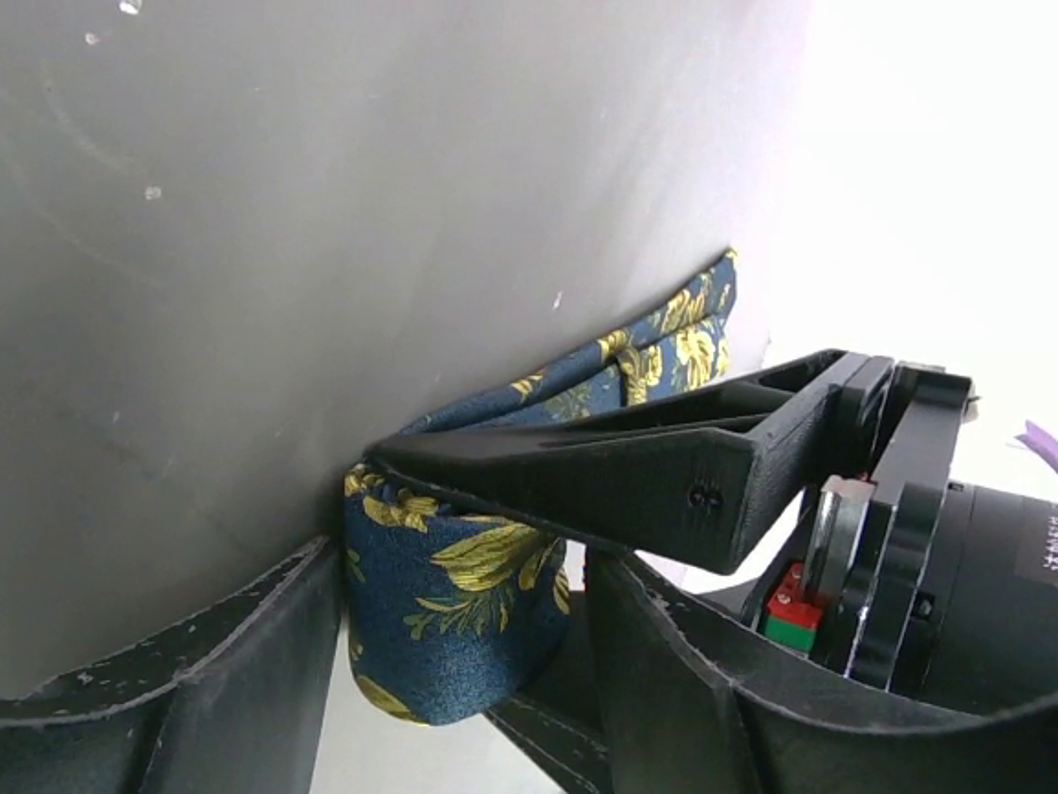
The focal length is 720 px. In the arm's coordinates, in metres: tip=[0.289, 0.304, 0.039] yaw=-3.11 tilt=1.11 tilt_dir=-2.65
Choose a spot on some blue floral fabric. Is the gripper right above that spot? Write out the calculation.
Blue floral fabric: at (459, 606)
Spot straight below the gripper: (458, 543)
Gap right in the image ≈ -0.019 m
Gap up in the image ≈ 0.002 m
Image right, in the arm's axes = (cos(yaw), sin(yaw)) = (cos(-3.11), sin(-3.11)) = (-1.000, -0.032)
Image up, in the arm's axes = (-sin(yaw), cos(yaw)) = (0.032, -1.000)
Move = gap right * image right + gap up * image up = -0.019 * (-1.000, -0.032) + 0.002 * (0.032, -1.000) = (0.019, -0.001) m
New position = tip + move = (0.289, 0.304) + (0.019, -0.001) = (0.308, 0.303) m
Length of the move = sqrt(0.019^2 + (-0.001)^2) = 0.019 m
Lined up (within 0.02 m)? 0.019 < 0.02, so yes
